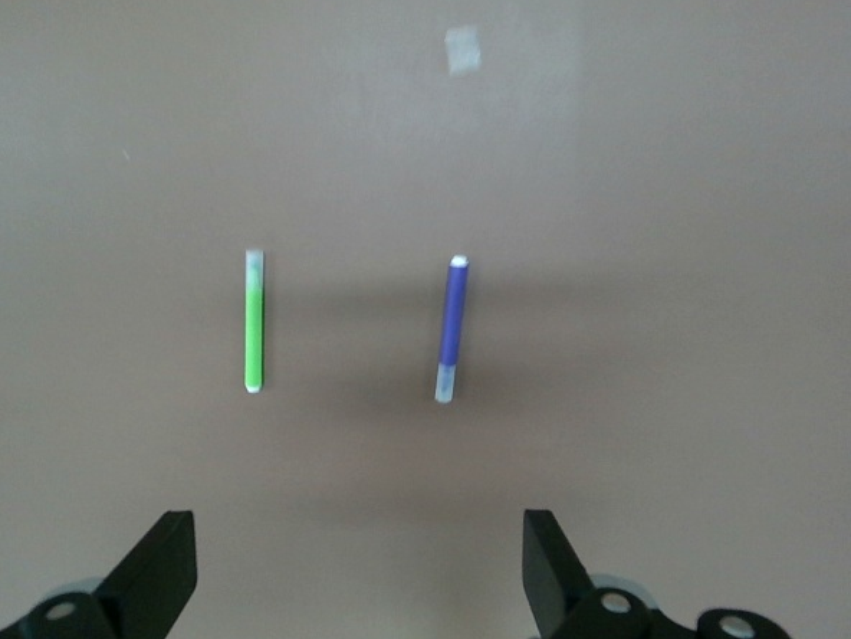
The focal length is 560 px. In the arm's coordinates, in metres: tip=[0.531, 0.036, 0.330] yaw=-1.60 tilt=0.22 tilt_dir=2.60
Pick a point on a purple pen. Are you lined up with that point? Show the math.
Purple pen: pixel (456, 285)
Where the gripper would land: (423, 279)
Error right in the image ~ 0.028 m
Error up in the image ~ -0.004 m
Image right, in the arm's axes = (cos(yaw), sin(yaw)) = (cos(-1.60), sin(-1.60)) = (-0.029, -1.000)
Image up, in the arm's axes = (-sin(yaw), cos(yaw)) = (1.000, -0.029)
Move = error right * image right + error up * image up = 0.028 * (-0.029, -1.000) + (-0.004) * (1.000, -0.029) = (-0.005, -0.028) m
Goal = tip + move = (0.531, 0.036) + (-0.005, -0.028) = (0.526, 0.008) m
Distance to move = sqrt((-0.005)**2 + (-0.028)**2) = 0.028 m
Lined up (within 0.02 m)? 0.028 >= 0.02, so no
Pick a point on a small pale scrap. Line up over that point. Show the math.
Small pale scrap: pixel (463, 48)
Where the gripper would land: (423, 279)
Error right in the image ~ 0.033 m
Error up in the image ~ 0.183 m
Image right, in the arm's axes = (cos(yaw), sin(yaw)) = (cos(-1.60), sin(-1.60)) = (-0.029, -1.000)
Image up, in the arm's axes = (-sin(yaw), cos(yaw)) = (1.000, -0.029)
Move = error right * image right + error up * image up = 0.033 * (-0.029, -1.000) + 0.183 * (1.000, -0.029) = (0.182, -0.038) m
Goal = tip + move = (0.531, 0.036) + (0.182, -0.038) = (0.713, -0.002) m
Distance to move = sqrt(0.182**2 + (-0.038)**2) = 0.186 m
Already lined up (within 0.02 m)? 0.186 >= 0.02, so no
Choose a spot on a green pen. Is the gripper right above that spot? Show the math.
Green pen: pixel (255, 256)
Where the gripper would land: (423, 279)
Error right in the image ~ -0.147 m
Error up in the image ~ 0.022 m
Image right, in the arm's axes = (cos(yaw), sin(yaw)) = (cos(-1.60), sin(-1.60)) = (-0.029, -1.000)
Image up, in the arm's axes = (-sin(yaw), cos(yaw)) = (1.000, -0.029)
Move = error right * image right + error up * image up = -0.147 * (-0.029, -1.000) + 0.022 * (1.000, -0.029) = (0.026, 0.146) m
Goal = tip + move = (0.531, 0.036) + (0.026, 0.146) = (0.557, 0.182) m
Distance to move = sqrt(0.026**2 + 0.146**2) = 0.148 m
Lined up (within 0.02 m)? 0.148 >= 0.02, so no
